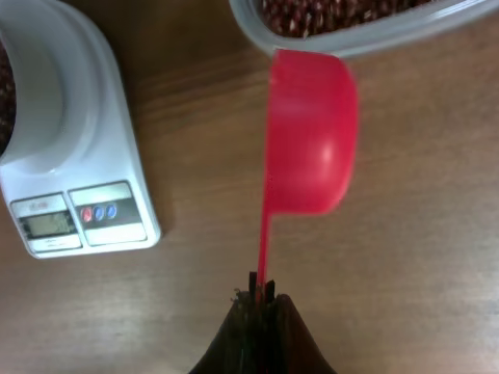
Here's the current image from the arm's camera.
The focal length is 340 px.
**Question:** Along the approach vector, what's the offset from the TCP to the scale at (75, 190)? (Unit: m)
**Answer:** Looks like 0.195 metres.

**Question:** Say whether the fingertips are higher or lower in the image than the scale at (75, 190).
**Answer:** The fingertips are lower in the image.

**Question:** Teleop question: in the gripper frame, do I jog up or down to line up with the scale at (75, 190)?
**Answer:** You'd move down.

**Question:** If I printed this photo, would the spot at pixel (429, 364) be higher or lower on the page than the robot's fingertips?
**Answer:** In the photo, the spot at pixel (429, 364) appears lower than the robot's fingertips.

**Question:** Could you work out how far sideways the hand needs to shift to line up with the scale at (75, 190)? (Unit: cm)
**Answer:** Approximately 17.2 centimetres left.

